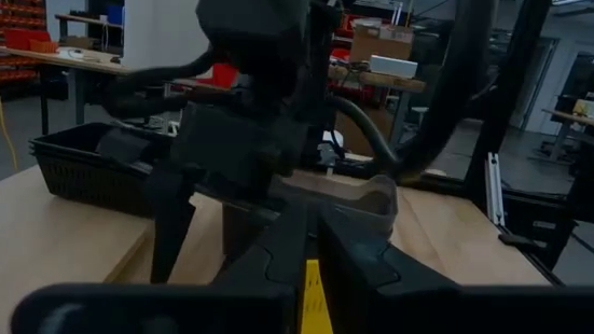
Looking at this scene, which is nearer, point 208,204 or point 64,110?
point 208,204

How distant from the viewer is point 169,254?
0.233m

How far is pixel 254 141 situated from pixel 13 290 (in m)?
0.253

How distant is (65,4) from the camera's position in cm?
389.3

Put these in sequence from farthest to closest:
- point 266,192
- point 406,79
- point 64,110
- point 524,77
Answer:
point 64,110 > point 406,79 > point 524,77 > point 266,192

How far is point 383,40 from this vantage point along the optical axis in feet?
8.620

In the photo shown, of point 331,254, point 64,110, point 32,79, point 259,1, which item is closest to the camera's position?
point 331,254

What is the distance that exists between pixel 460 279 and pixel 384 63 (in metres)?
2.207

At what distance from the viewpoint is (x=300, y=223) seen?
87 millimetres

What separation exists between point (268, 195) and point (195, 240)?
238 mm

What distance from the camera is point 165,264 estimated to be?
0.235 meters

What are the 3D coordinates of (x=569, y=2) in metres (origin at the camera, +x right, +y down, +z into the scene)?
(3.563, -2.151, 4.592)

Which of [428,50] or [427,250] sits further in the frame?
[428,50]

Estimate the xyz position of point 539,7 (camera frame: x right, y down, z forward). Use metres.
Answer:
(0.448, -0.296, 0.647)

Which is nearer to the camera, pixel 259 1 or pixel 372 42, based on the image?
pixel 259 1

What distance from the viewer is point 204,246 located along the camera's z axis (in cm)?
42.5

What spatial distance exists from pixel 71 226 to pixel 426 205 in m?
0.595

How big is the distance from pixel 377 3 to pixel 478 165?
4.139 m

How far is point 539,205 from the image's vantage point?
77.0cm

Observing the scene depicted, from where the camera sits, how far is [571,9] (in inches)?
180.82

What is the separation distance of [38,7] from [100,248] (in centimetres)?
468.3

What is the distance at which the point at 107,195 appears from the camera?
1.279 feet

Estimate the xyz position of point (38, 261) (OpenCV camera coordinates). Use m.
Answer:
(-0.238, 0.087, 0.312)
